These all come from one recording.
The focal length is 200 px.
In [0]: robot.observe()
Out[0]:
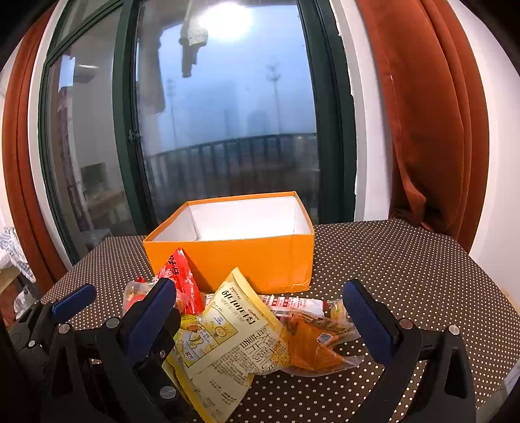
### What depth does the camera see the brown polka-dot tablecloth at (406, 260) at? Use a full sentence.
The distance from the camera to the brown polka-dot tablecloth at (406, 260) is 35.3 centimeters.

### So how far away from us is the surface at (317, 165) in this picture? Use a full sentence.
The z-distance from the camera to the surface at (317, 165) is 69.2 centimeters.

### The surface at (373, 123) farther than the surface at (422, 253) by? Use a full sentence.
The camera's distance to the surface at (373, 123) is greater than its distance to the surface at (422, 253) by 10.6 centimeters.

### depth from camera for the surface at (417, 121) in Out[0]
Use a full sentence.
The camera sees the surface at (417, 121) in Out[0] at a depth of 34.8 centimeters.

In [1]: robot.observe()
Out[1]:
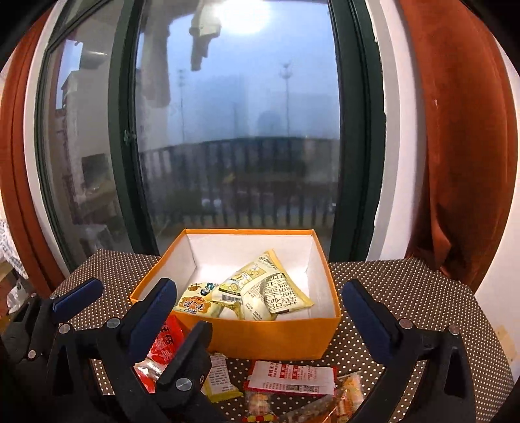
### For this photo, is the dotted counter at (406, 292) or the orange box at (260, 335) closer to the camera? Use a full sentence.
Looking at the dotted counter at (406, 292) and the orange box at (260, 335), the camera sits closer to the orange box.

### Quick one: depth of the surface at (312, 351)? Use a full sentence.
The surface at (312, 351) has a depth from the camera of 24.1 centimeters.

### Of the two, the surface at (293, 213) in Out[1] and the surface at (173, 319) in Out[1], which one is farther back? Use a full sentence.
Of the surface at (293, 213) in Out[1] and the surface at (173, 319) in Out[1], the one with the larger depth is the surface at (293, 213) in Out[1].

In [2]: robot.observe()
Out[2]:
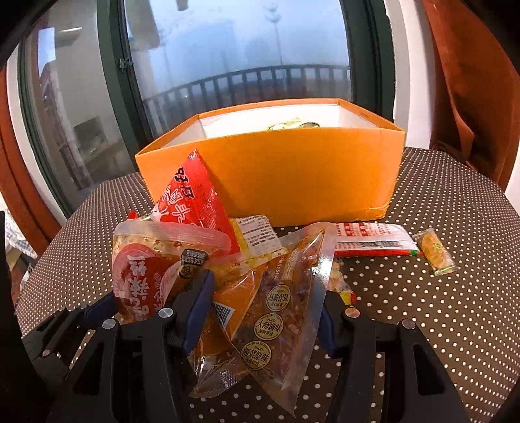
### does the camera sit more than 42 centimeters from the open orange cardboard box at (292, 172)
no

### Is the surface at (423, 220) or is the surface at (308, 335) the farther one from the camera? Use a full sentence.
Looking at the surface at (423, 220) and the surface at (308, 335), the one further back is the surface at (423, 220).

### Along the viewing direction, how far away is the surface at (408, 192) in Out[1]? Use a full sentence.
The camera is separated from the surface at (408, 192) in Out[1] by 43.0 centimeters.

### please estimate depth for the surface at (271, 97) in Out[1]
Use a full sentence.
The surface at (271, 97) in Out[1] lies at roughly 51.2 centimeters from the camera.

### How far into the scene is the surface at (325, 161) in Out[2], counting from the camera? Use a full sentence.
The range from the camera to the surface at (325, 161) in Out[2] is 17.3 centimeters.

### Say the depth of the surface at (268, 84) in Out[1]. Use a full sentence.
The camera sees the surface at (268, 84) in Out[1] at a depth of 49.4 centimeters.

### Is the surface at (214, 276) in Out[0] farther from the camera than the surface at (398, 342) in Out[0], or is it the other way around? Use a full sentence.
Of the surface at (214, 276) in Out[0] and the surface at (398, 342) in Out[0], the more remote from the camera is the surface at (214, 276) in Out[0].

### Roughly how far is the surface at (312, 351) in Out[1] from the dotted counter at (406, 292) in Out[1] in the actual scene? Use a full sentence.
The segment joining the surface at (312, 351) in Out[1] and the dotted counter at (406, 292) in Out[1] has a length of 28.7 centimeters.

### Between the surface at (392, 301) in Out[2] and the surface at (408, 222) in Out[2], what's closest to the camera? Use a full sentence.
The nearer to the camera, of the surface at (392, 301) in Out[2] and the surface at (408, 222) in Out[2], is the surface at (392, 301) in Out[2].

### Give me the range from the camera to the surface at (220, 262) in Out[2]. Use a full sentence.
The depth of the surface at (220, 262) in Out[2] is 12.7 centimeters.

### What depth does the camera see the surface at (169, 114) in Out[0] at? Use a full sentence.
Seen from the camera, the surface at (169, 114) in Out[0] lies at a depth of 63.7 centimeters.

